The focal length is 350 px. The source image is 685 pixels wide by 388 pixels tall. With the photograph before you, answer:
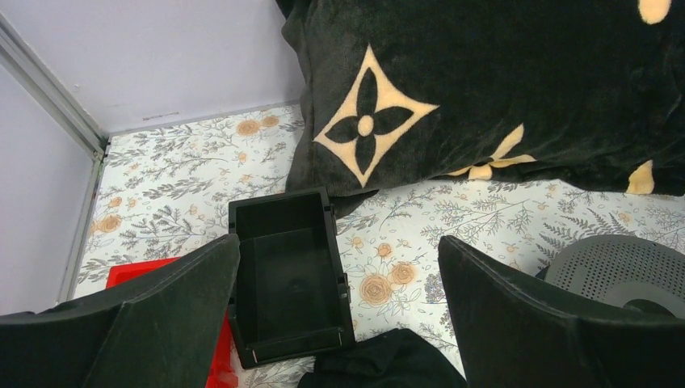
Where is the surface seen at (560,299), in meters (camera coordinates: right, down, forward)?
(0.051, 0.024, 0.081)

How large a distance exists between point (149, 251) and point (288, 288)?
20.4cm

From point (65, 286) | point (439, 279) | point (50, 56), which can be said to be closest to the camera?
point (439, 279)

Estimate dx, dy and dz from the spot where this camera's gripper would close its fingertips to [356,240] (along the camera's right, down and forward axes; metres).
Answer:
(0.019, 0.039, 0.318)

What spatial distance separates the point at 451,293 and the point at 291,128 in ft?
1.661

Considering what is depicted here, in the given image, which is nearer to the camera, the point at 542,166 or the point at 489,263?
the point at 489,263

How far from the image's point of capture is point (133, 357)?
76mm

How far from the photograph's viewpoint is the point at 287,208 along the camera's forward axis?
0.434 metres

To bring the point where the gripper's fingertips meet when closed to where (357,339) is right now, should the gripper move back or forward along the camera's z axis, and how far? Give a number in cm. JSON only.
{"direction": "forward", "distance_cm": 24.6}

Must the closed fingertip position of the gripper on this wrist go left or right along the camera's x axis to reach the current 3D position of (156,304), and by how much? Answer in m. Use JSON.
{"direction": "left", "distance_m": 0.044}

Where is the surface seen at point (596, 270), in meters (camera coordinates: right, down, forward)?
(0.265, 0.076, 0.361)

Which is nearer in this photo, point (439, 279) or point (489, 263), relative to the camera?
point (489, 263)

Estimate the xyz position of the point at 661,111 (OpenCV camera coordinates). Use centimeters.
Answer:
(39.3, -10.6, 42.5)

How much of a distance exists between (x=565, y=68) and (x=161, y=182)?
570mm

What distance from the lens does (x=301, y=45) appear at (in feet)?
1.565

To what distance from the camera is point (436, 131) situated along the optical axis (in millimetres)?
414

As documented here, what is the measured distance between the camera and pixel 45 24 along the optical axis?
469 millimetres

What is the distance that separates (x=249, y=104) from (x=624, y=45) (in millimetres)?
547

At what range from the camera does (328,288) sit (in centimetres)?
42.7

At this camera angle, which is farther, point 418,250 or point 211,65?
point 211,65

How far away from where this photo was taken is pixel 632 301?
1.127ft

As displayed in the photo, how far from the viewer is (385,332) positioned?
381mm

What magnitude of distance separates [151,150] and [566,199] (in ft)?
2.142

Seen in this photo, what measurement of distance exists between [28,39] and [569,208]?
79.1 cm

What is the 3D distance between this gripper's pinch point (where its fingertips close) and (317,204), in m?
0.289

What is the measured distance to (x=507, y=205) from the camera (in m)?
0.490

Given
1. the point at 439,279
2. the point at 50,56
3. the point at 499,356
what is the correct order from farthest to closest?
the point at 50,56
the point at 439,279
the point at 499,356
